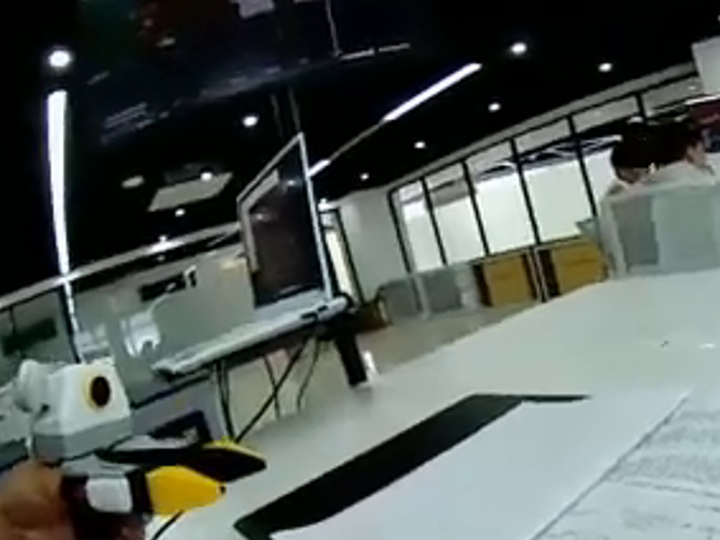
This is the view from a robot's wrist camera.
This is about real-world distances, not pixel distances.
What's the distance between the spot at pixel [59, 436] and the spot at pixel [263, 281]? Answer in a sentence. I'd say 67.4 cm.
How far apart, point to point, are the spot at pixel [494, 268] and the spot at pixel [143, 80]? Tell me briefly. approx 503.6 cm
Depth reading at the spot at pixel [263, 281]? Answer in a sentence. It's about 99.3 cm away.
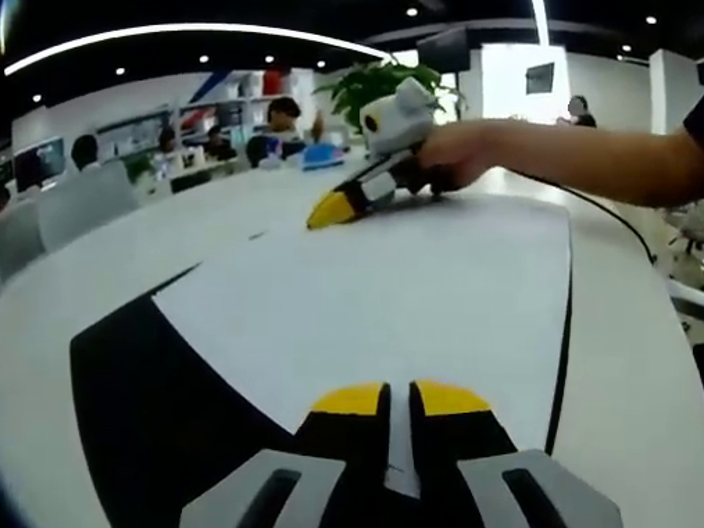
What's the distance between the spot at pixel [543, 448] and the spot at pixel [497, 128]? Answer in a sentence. I'd say 32.4 cm.
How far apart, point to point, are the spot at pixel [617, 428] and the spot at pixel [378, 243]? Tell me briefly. approx 23.6 cm
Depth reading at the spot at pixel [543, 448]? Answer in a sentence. It's about 7.8 cm away.
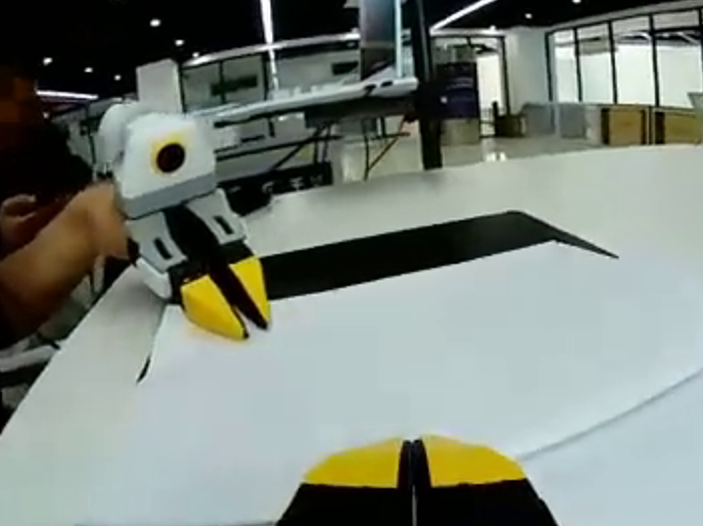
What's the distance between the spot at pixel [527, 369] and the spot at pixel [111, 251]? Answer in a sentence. I'd say 32.7 cm.
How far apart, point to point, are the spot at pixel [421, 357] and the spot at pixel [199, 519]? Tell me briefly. approx 12.4 cm
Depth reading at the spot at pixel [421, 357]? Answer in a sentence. It's about 19.5 cm away.
